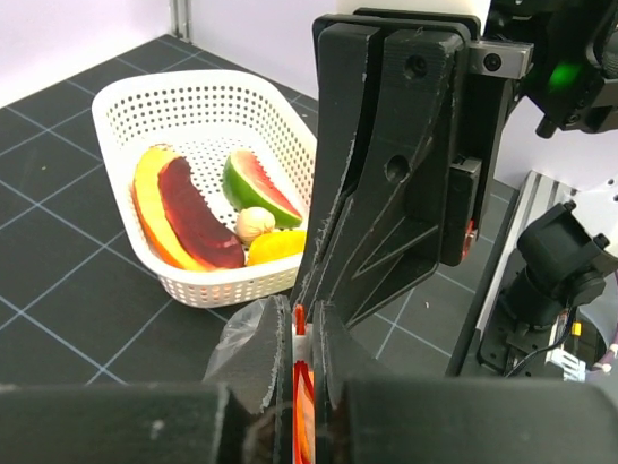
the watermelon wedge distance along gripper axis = 326mm.
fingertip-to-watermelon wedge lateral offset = Left 72mm.
